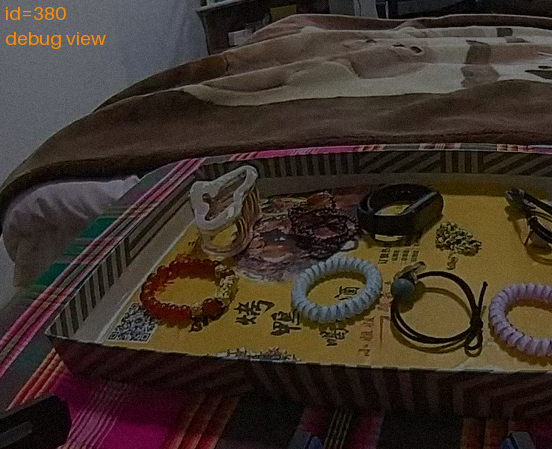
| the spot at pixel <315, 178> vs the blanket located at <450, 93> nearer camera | The spot at pixel <315, 178> |
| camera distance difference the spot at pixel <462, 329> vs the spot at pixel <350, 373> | 4.1cm |
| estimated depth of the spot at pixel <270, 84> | 90.9cm |
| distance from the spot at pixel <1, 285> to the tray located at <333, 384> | 160.3cm |
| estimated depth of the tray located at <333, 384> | 19.8cm |
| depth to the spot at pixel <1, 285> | 145.6cm |
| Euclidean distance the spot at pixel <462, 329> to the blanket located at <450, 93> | 60.7cm |
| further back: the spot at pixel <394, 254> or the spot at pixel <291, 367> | The spot at pixel <394, 254> |
